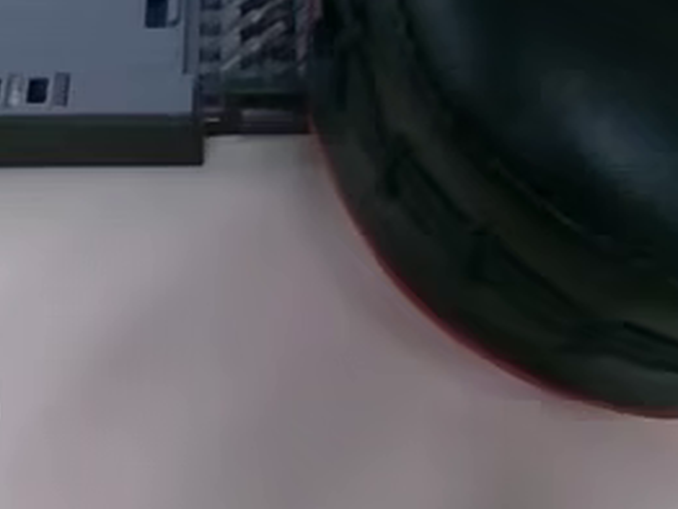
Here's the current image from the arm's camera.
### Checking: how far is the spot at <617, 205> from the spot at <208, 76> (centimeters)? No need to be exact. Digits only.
10

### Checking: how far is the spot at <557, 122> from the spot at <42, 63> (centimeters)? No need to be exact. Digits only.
12

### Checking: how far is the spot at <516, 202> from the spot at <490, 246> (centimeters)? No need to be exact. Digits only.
1

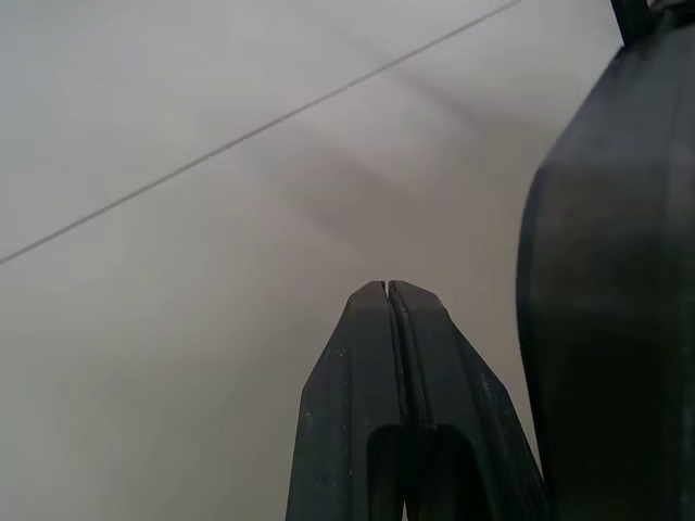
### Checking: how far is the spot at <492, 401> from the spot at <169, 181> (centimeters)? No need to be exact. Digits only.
13

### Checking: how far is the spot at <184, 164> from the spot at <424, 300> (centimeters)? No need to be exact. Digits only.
11

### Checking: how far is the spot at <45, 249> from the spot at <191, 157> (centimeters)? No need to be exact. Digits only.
6

